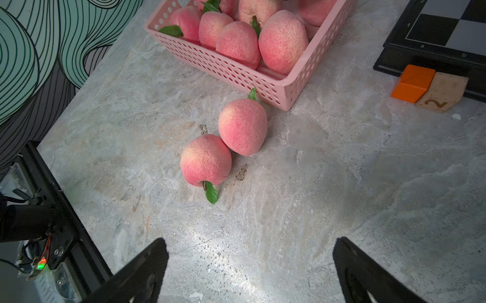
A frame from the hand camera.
Taking the chessboard at (x=438, y=35) as reference, the peach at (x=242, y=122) appears on the left side in the photo.
To get the pink basket at (x=279, y=89) to the position of the peach at (x=242, y=122), move it in camera terms 4.8 centimetres to the left, 4.0 centimetres down and 0.6 centimetres forward.
The chessboard at (x=438, y=35) is the target; the vertical direction the pink basket at (x=279, y=89) needs to travel in the image is up.
